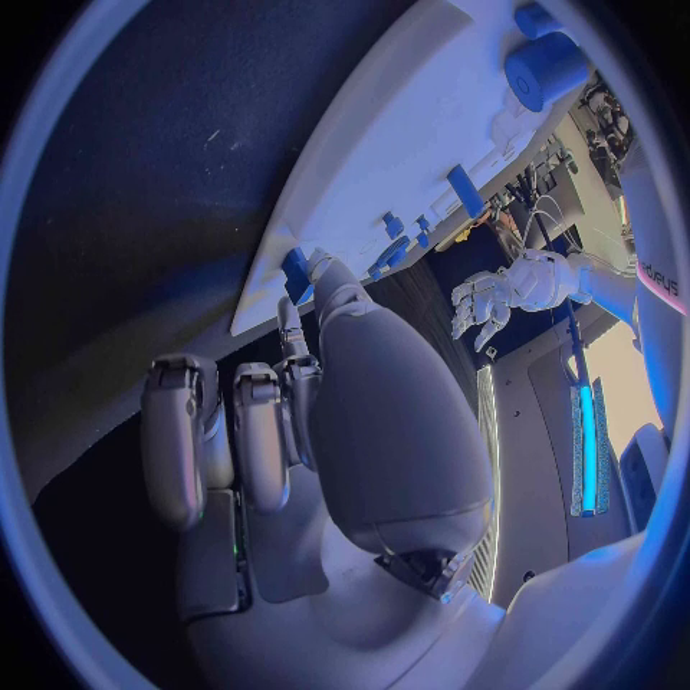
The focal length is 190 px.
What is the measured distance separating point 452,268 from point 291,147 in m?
2.567

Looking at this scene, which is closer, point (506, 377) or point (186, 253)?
point (186, 253)

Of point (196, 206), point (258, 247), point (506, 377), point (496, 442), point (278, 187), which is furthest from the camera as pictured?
point (506, 377)

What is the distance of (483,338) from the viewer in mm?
336

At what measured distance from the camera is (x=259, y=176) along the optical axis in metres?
0.067

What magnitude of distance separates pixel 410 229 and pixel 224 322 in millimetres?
247

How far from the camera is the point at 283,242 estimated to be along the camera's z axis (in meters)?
0.111

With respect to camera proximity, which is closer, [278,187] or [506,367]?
[278,187]

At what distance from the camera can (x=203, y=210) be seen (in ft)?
0.202

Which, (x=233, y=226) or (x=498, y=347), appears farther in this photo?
(x=498, y=347)

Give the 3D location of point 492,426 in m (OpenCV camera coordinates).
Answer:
(1.526, 0.656, 1.524)

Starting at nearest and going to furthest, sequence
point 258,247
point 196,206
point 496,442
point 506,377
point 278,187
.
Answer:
point 196,206 → point 278,187 → point 258,247 → point 496,442 → point 506,377

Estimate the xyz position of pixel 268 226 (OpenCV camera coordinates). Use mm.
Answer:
(-40, -53, 97)

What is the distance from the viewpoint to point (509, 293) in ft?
1.034

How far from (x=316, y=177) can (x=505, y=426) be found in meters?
2.162

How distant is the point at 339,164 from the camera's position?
68mm

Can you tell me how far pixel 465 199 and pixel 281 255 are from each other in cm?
15.4

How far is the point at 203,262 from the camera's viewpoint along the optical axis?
0.280 ft

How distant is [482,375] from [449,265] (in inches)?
49.76

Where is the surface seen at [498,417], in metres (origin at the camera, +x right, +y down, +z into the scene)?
(1.602, 0.593, 1.526)

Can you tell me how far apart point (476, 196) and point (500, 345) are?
2.744 meters

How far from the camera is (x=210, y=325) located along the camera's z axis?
0.474 ft

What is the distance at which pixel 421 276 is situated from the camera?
1.845m
